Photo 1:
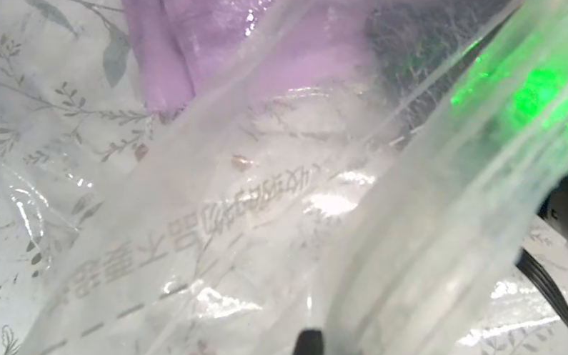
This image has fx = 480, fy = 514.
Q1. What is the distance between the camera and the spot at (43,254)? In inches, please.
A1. 10.8 inches.

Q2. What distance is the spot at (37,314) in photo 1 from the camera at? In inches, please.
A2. 10.5 inches.

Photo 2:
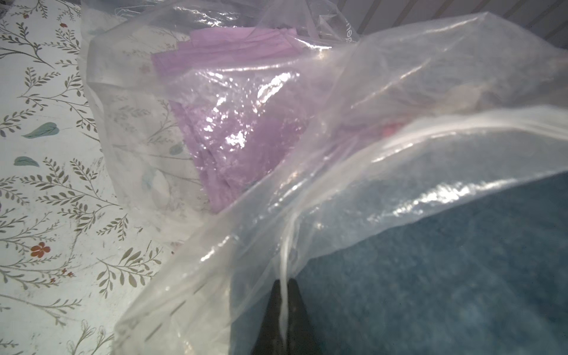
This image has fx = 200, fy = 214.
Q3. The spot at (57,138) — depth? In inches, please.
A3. 9.6 inches.

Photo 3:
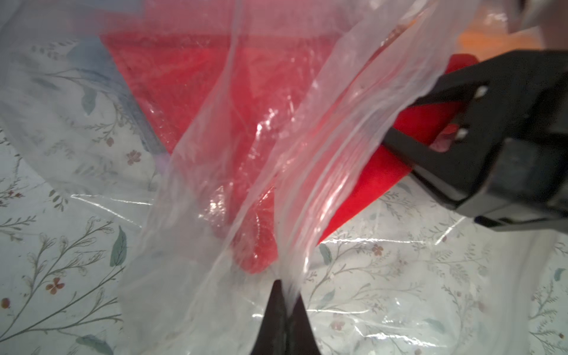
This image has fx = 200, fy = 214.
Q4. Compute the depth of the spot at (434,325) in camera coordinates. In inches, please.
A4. 8.8 inches.

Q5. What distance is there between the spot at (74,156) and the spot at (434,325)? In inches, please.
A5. 17.1 inches.

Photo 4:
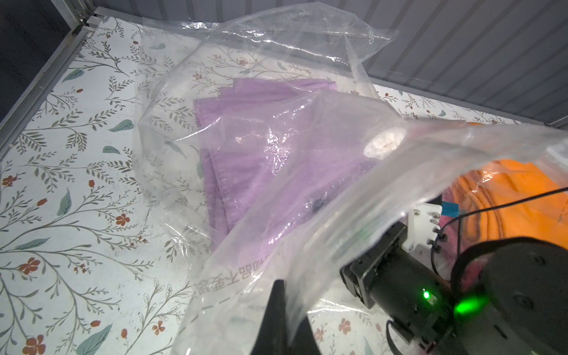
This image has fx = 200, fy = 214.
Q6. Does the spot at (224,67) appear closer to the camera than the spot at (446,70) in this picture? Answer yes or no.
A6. Yes.

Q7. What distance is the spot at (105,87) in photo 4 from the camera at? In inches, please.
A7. 12.4 inches.

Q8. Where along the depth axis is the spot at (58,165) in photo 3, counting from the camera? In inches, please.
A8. 8.1 inches.

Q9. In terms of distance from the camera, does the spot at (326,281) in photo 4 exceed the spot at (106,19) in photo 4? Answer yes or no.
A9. No.

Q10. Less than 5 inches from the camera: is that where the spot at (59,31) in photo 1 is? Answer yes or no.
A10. No.

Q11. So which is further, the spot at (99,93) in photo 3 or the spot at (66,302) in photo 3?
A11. The spot at (99,93) in photo 3.

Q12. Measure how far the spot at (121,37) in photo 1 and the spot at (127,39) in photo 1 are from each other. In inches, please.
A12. 0.2 inches.

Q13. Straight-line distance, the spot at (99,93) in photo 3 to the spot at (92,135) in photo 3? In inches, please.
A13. 2.2 inches.

